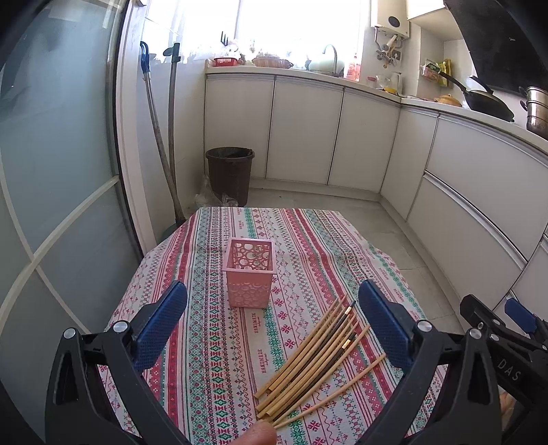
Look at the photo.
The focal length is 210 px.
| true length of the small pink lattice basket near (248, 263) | 119 millimeters |
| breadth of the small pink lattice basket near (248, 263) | 68 millimeters |
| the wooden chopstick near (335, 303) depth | 368 millimeters |
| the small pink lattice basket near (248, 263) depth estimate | 365 millimeters |
